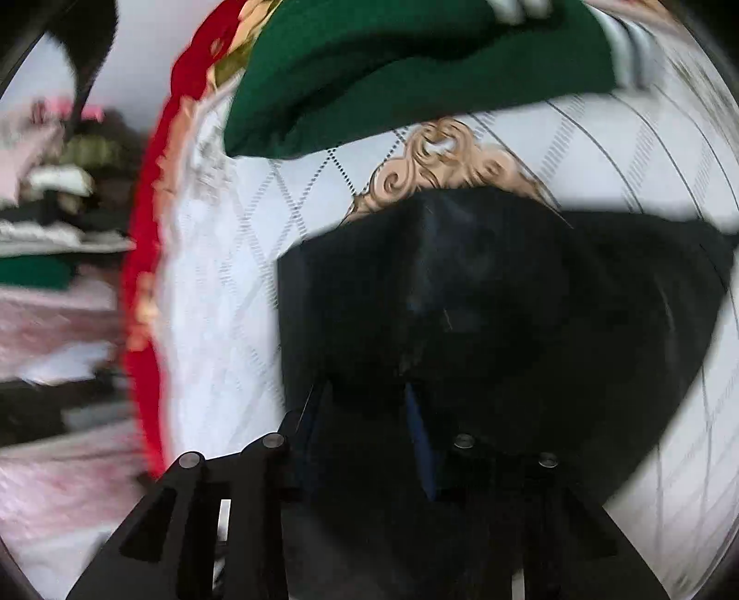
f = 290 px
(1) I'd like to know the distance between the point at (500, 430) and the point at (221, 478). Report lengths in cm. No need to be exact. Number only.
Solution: 10
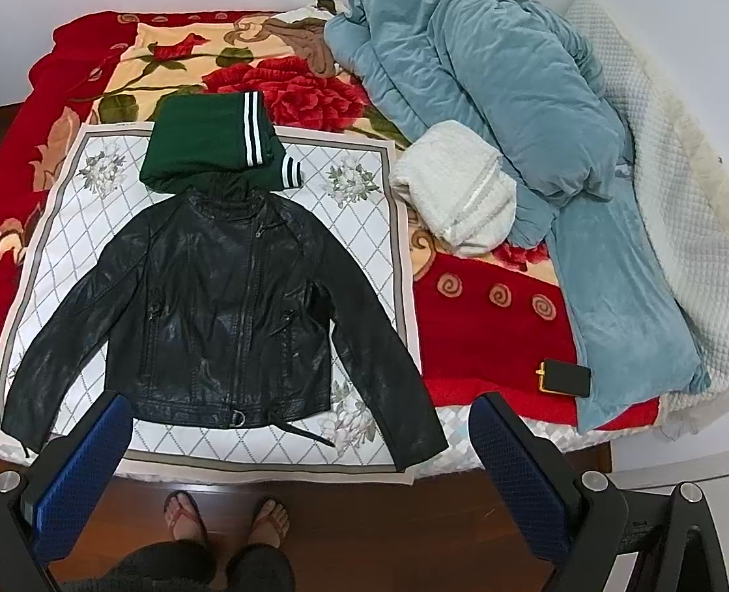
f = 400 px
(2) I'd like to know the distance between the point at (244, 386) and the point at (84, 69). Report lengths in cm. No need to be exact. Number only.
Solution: 109
